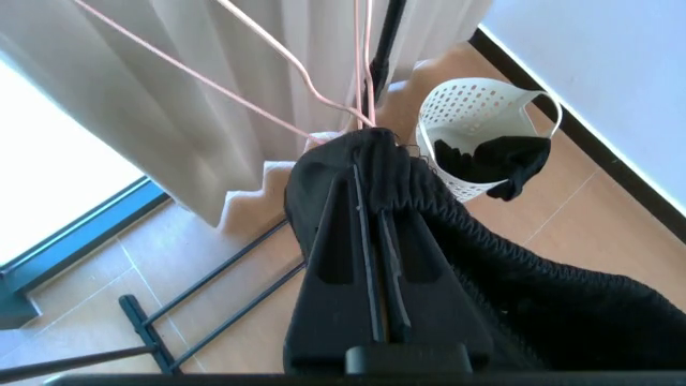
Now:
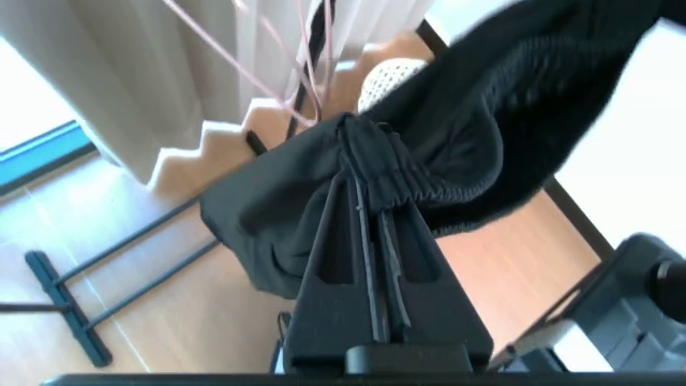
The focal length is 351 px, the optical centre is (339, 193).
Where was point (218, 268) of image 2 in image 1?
[286, 305]
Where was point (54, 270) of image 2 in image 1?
[143, 312]
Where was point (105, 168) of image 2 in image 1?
[179, 214]
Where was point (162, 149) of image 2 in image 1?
[228, 192]
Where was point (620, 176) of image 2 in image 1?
out of view
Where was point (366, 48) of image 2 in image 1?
[416, 66]
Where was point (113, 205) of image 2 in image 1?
[188, 248]
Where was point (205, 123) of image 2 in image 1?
[265, 164]
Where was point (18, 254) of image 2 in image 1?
[113, 298]
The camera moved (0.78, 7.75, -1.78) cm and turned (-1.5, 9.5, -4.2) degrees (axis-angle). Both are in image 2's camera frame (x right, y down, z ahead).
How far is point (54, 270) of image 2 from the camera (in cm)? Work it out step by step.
In image 1: (143, 312)
Lens distortion: small
Corrected for the turn = (143, 312) rotated by (1.5, -9.5, 4.2) degrees = (51, 297)
Shift in y = 297 − 270 = 27 px
Pixels from centre = 297 − 193 = 104 px
Depth = (focal length × move down − pixels from centre × move ahead) / shift = (351 × 7.75 − 104 × (-1.78)) / 27 = (2720.25 − (-185.12)) / 27 = 2905.37 / 27 = 107.6 cm
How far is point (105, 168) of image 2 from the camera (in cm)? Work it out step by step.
In image 1: (179, 214)
Lens distortion: small
Corrected for the turn = (179, 214) rotated by (1.5, -9.5, 4.2) degrees = (102, 191)
Shift in y = 191 − 168 = 23 px
Pixels from centre = 191 − 193 = -2 px
Depth = (focal length × move down − pixels from centre × move ahead) / shift = (351 × 7.75 − (-2) × (-1.78)) / 23 = (2720.25 − 3.56) / 23 = 2716.69 / 23 = 118.1 cm
